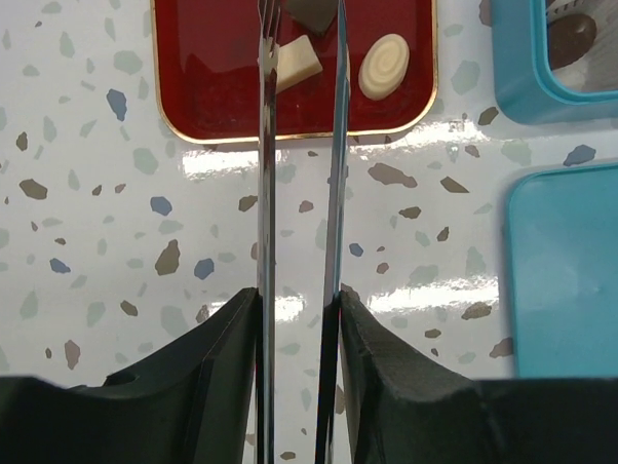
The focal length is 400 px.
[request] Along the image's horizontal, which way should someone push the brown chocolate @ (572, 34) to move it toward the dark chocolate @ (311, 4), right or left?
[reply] left
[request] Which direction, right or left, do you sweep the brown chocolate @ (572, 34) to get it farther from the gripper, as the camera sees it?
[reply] right
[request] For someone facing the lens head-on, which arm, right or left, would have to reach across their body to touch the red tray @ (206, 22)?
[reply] left
